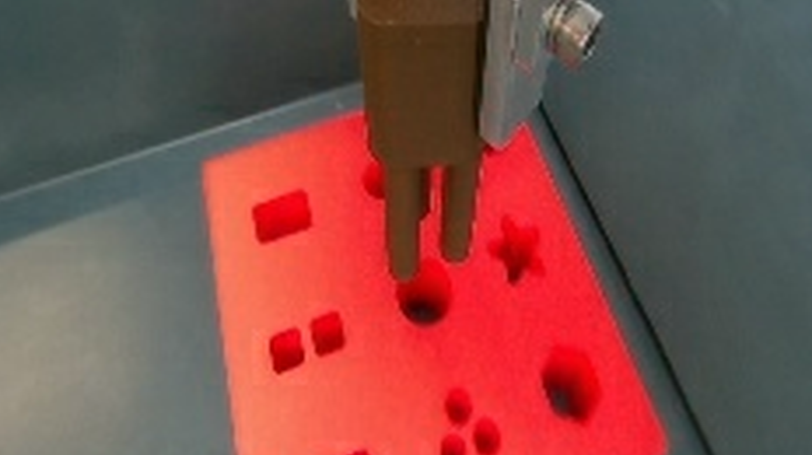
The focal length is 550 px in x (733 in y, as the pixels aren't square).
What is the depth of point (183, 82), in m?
0.429
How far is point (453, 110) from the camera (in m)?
0.149
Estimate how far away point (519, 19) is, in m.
0.124
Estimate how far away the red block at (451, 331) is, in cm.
32.7
